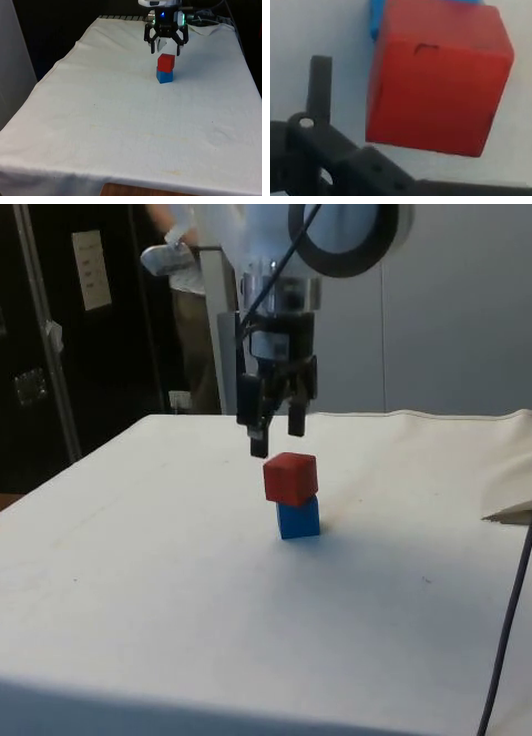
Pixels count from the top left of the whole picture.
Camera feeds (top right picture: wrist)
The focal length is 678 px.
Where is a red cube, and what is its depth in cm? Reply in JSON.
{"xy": [435, 71], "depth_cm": 25.1}
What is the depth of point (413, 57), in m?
0.248
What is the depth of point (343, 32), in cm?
36.0
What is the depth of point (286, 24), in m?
0.358
